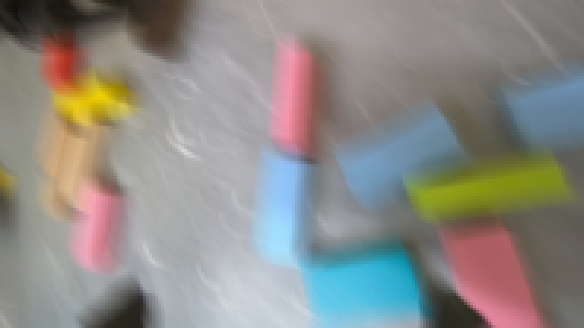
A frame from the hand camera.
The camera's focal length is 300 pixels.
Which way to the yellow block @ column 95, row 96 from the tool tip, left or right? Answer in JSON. {"answer": "left"}
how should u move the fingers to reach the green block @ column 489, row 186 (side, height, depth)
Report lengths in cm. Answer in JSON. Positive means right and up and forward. {"right_cm": 9.2, "up_cm": 0.8, "forward_cm": 4.8}
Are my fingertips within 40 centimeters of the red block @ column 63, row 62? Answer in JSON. {"answer": true}
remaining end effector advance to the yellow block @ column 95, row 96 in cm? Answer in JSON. {"answer_cm": 18.2}
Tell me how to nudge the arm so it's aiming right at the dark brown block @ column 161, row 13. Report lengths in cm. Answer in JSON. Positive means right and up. {"right_cm": -10.7, "up_cm": 5.9}
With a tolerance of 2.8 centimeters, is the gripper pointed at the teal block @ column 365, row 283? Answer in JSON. {"answer": false}
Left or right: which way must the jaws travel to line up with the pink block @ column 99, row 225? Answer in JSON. {"answer": "left"}
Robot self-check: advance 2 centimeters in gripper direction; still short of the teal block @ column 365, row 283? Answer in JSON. {"answer": true}
